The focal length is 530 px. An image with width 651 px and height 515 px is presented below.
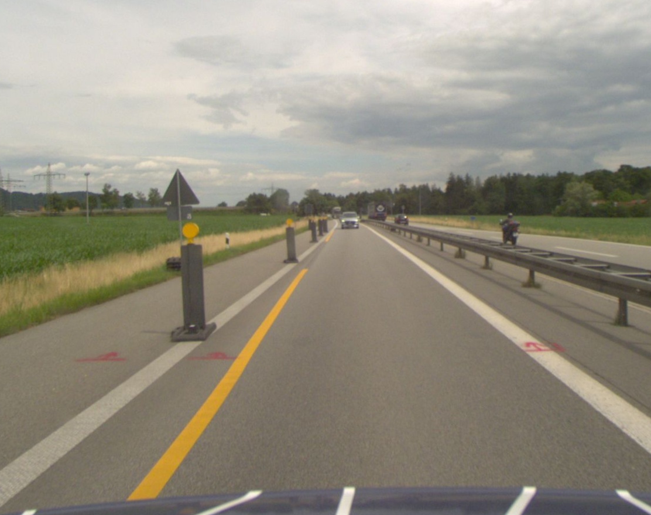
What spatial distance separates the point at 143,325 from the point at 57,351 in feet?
5.35

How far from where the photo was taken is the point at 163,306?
10478 millimetres

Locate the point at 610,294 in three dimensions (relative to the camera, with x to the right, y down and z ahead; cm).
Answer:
(389, 49, 711)

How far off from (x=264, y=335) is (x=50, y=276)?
871 inches

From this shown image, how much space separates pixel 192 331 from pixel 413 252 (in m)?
15.7

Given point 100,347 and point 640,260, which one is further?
point 640,260

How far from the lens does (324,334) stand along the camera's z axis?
7596 millimetres

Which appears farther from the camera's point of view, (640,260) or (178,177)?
(640,260)

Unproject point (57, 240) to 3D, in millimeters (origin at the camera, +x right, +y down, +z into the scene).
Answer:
(-25777, -1793, 52786)

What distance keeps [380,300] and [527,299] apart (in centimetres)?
293

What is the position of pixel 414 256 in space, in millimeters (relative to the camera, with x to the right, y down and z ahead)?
(3365, -62, 19788)

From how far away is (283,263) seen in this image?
18651 mm

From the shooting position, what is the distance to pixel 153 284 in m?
13.0

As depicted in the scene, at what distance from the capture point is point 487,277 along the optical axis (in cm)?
1405

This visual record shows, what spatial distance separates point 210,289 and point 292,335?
18.2 feet

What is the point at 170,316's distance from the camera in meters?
9.52

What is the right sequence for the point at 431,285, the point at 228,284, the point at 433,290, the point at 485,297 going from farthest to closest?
the point at 228,284 → the point at 431,285 → the point at 433,290 → the point at 485,297

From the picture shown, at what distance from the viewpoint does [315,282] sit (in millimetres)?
13274

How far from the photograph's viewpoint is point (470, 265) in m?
17.7

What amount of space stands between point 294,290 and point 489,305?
451 centimetres

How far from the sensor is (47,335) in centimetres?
823

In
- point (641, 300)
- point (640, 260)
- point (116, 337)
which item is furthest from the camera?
point (640, 260)
